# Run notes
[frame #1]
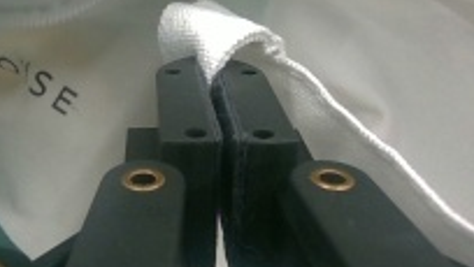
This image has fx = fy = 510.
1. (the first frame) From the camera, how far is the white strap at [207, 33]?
4.6 in
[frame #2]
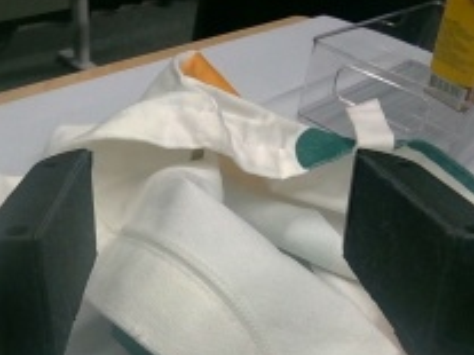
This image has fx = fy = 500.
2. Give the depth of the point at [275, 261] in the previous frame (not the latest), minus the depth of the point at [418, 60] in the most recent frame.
-21.2 in
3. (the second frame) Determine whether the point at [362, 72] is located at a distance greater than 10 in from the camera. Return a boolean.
true
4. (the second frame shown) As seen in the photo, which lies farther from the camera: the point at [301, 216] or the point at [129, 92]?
the point at [129, 92]
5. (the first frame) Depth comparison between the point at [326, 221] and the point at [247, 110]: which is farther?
the point at [247, 110]
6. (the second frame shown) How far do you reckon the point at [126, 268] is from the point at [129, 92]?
14.3 in
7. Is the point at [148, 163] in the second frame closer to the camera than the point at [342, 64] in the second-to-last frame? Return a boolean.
false
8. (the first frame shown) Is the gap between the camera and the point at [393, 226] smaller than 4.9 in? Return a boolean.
true
